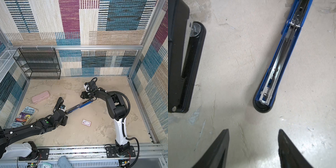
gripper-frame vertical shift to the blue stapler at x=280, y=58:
Up by 5.0 centimeters.
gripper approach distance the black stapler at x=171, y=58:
5.6 centimeters.
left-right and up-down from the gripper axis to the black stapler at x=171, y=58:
Left by 9.9 centimeters, up by 5.9 centimeters.
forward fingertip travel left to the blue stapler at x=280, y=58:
9.0 centimeters.
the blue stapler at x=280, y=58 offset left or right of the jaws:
Right by 4.8 centimeters.
